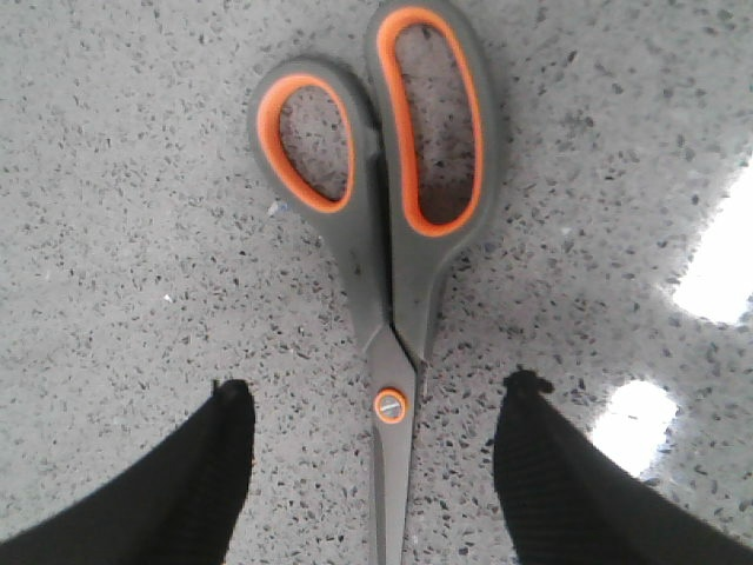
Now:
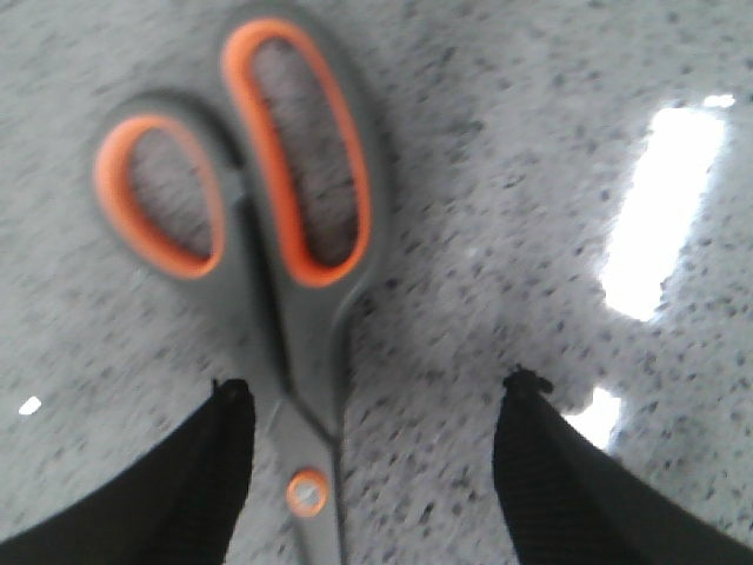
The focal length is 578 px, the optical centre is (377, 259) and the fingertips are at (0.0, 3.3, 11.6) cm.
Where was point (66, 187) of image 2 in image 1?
[225, 125]
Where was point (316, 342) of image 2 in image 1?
[417, 284]
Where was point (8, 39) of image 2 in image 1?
out of view
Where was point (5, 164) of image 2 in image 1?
[179, 97]
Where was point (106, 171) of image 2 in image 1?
[262, 116]
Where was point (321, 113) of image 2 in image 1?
[450, 93]
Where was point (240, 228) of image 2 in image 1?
[369, 179]
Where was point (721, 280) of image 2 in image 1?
out of view
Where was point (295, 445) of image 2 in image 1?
[385, 367]
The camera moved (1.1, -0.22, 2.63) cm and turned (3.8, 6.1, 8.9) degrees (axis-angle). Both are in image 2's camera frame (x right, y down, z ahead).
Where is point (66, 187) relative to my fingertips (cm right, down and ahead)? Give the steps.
In image 1: (225, 125)
Lens distortion: small
Without the rotation = (225, 125) rotated by (-3.8, -6.1, -8.9) degrees = (143, 191)
Disparity in x = 143 - 66 = 77 px
Pixels from centre = 143 - 377 = -234 px
Depth = (focal length × move right - pixels from centre × move ahead) / disparity = (578 × 1.1 - (-234) × 2.63) / 77 = (635.8 - (-615.42)) / 77 = 1251.22 / 77 = 16.2 cm
Right of the camera = (x - centre x) × depth / focal length = (66 - 377) × 16.2 / 578 = -8.7 cm
Down from the camera = (y - centre y) × depth / focal length = (187 - 259) × 16.2 / 578 = -2.0 cm
Offset = (right, down, depth) - fingertips = (-8.7, -2.0, 16.2) - (0.0, 3.3, 11.6) = (-8.7, -5.3, 4.6) cm
Would closing now pinch that exact spot? no
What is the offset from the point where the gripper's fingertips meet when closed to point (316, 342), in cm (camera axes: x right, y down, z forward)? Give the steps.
In image 1: (417, 284)
Lens distortion: small
Without the rotation = (417, 284) rotated by (-3.8, -6.1, -8.9) degrees = (362, 321)
Disparity in x = 362 - 316 = 46 px
Pixels from centre = 362 - 377 = -15 px
Depth = (focal length × move right - pixels from centre × move ahead) / disparity = (578 × 1.1 - (-15) × 2.63) / 46 = (635.8 - (-39.45)) / 46 = 675.25 / 46 = 14.7 cm
Right of the camera = (x - centre x) × depth / focal length = (316 - 377) × 14.7 / 578 = -1.6 cm
Down from the camera = (y - centre y) × depth / focal length = (342 - 259) × 14.7 / 578 = 2.1 cm
Offset = (right, down, depth) - fingertips = (-1.6, 2.1, 14.7) - (0.0, 3.3, 11.6) = (-1.6, -1.2, 3.1) cm
Would closing now pinch that exact spot? no
